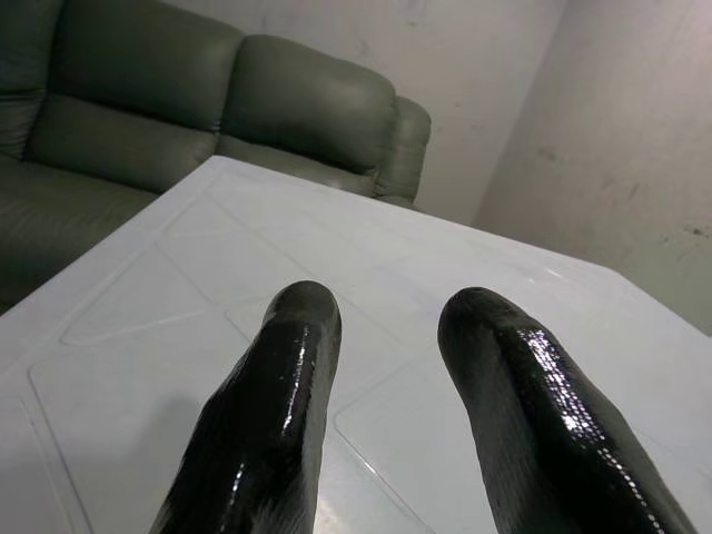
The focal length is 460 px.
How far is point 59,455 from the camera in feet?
0.567

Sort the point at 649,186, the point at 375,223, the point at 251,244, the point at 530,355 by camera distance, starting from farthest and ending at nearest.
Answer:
the point at 649,186
the point at 375,223
the point at 251,244
the point at 530,355

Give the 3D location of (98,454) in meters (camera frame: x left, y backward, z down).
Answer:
(0.107, -0.179, 0.076)

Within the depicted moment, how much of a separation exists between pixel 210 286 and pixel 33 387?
146 mm

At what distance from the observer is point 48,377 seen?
20.5 cm

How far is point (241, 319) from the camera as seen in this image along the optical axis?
307 mm

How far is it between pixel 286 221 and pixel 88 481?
393 mm

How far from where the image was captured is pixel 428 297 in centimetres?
46.0

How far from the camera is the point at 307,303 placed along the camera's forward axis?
0.087 m

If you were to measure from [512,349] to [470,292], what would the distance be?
26 mm

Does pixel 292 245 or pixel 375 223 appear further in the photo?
pixel 375 223

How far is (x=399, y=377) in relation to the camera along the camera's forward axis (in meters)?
0.307

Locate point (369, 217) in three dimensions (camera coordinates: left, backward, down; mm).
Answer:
(-11, -684, -73)

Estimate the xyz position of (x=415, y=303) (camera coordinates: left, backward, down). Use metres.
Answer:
(-0.051, -0.434, 0.036)

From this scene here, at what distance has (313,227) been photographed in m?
0.547

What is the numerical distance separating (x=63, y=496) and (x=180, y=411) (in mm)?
61

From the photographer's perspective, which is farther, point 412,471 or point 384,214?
point 384,214

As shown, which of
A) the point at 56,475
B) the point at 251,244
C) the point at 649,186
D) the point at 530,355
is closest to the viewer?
the point at 530,355

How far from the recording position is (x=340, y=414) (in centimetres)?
25.3

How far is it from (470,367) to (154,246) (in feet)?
1.107

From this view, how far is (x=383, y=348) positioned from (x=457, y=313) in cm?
24.7

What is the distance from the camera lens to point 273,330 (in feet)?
0.248

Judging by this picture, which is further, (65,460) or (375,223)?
(375,223)
